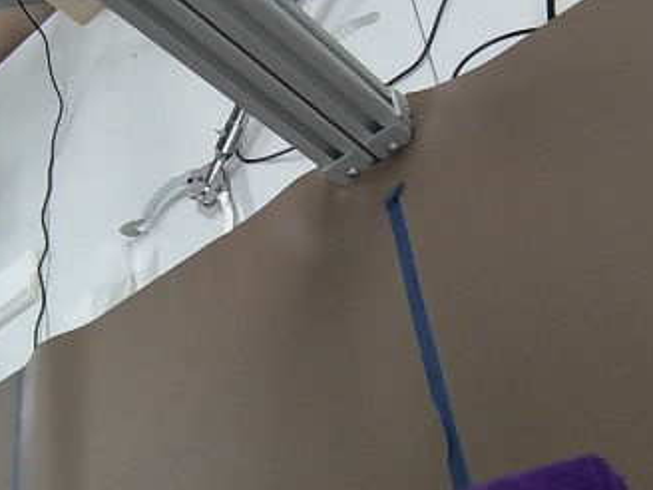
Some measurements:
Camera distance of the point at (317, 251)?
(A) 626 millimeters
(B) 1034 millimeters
A
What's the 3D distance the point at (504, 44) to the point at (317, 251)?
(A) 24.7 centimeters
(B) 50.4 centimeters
A
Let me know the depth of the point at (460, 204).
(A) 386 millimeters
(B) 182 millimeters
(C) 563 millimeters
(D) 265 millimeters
C
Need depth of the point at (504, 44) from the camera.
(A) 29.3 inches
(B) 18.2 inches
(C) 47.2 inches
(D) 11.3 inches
A
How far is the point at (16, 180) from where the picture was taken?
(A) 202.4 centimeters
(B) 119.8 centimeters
B
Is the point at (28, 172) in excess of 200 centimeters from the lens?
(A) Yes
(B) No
B
